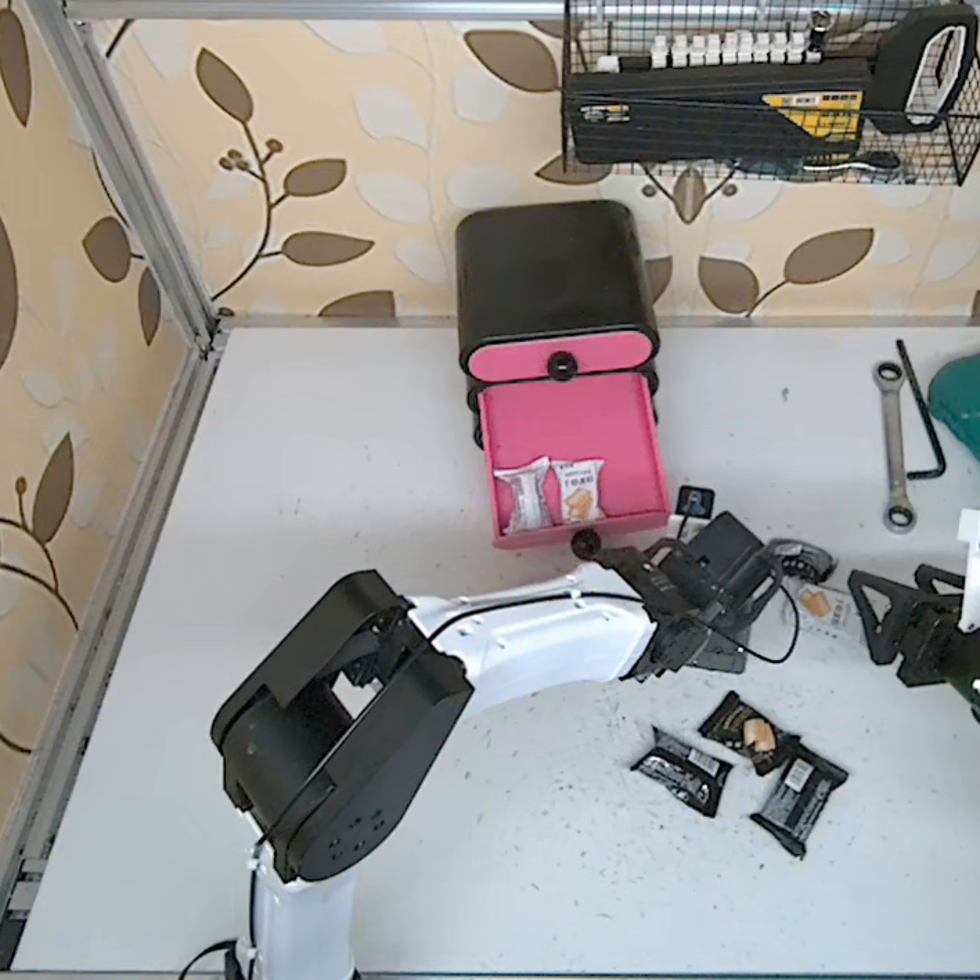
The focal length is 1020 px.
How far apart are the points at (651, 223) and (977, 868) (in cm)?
71.6
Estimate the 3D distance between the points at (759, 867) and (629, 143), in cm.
61.4
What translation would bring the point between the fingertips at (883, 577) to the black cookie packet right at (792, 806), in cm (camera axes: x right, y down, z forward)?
-7.6, 19.2, 0.2
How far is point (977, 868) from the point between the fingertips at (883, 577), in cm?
25.1
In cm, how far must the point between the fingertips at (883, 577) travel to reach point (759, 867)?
25.9
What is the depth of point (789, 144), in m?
0.869
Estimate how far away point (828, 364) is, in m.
1.212
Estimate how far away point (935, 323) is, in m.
1.263
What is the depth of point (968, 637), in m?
0.755
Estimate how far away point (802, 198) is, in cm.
113.3
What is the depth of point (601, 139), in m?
0.864
